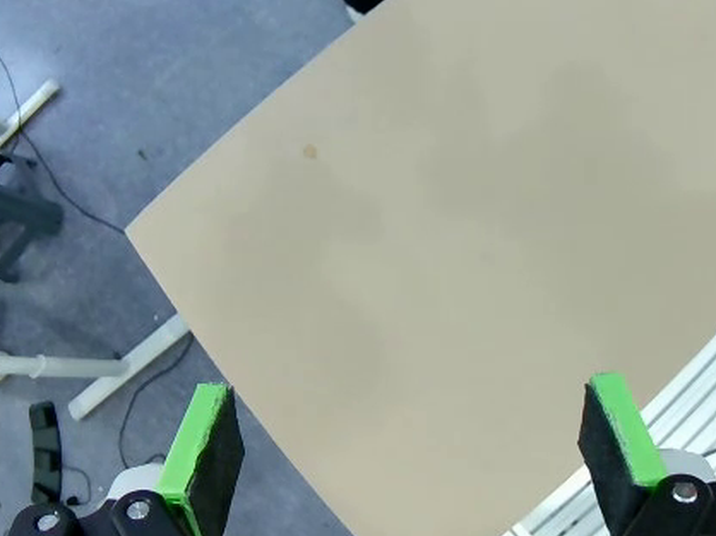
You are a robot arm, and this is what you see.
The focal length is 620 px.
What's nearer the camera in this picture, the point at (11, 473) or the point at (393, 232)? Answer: the point at (393, 232)
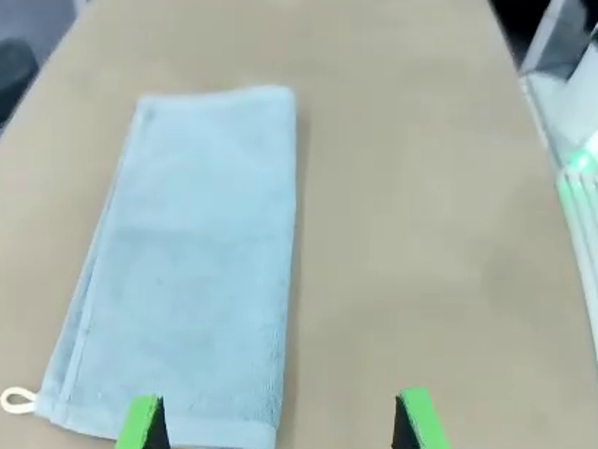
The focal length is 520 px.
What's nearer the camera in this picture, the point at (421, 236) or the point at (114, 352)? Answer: the point at (114, 352)
